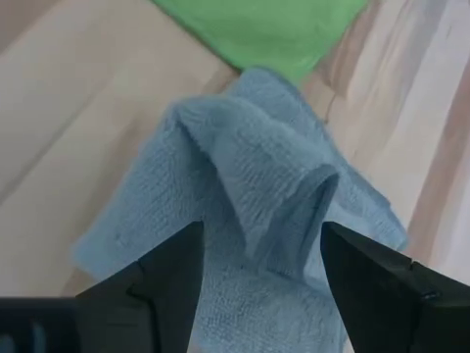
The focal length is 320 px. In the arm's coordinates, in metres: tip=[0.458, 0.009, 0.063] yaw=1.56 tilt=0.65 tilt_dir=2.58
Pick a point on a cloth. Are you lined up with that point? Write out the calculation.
Cloth: at (242, 168)
Where the gripper would land if lowered vertically: (203, 233)
Error right in the image ≈ 0.000 m
Error up in the image ≈ 0.025 m
Image right, in the arm's axes = (cos(yaw), sin(yaw)) = (cos(1.56), sin(1.56)) = (0.011, 1.000)
Image up, in the arm's axes = (-sin(yaw), cos(yaw)) = (-1.000, 0.011)
Move = error right * image right + error up * image up = 0.000 * (0.011, 1.000) + 0.025 * (-1.000, 0.011) = (-0.025, 0.000) m
New position = tip + move = (0.458, 0.009) + (-0.025, 0.000) = (0.433, 0.009) m
Length of the move = sqrt((-0.025)^2 + 0.000^2) = 0.025 m
Lined up (within 0.02 m)? 0.025 >= 0.02, so no
